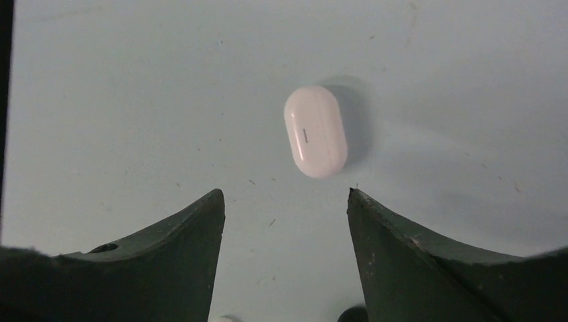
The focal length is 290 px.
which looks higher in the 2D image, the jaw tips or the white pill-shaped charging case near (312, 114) the white pill-shaped charging case near (312, 114)
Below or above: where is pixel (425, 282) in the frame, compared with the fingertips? below
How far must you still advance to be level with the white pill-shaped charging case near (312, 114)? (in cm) around 7.4 cm
